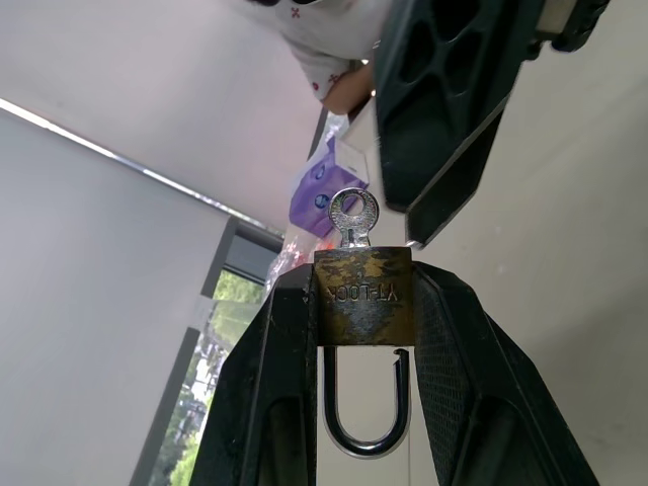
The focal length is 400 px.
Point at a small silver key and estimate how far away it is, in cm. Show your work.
Position in the image: (351, 217)
Edge pixels: (329, 217), (378, 217)
Apparent size = 378 − 329 = 49 px
Physical size ≈ 1.3 cm
Distance = focal length × physical size / apparent size = 400 × 1.3 / 49 = 10.6 cm
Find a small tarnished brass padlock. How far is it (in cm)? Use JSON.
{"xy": [362, 301], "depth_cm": 9.3}
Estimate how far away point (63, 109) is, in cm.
98.8
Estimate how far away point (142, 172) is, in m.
1.03
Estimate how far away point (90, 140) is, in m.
0.99
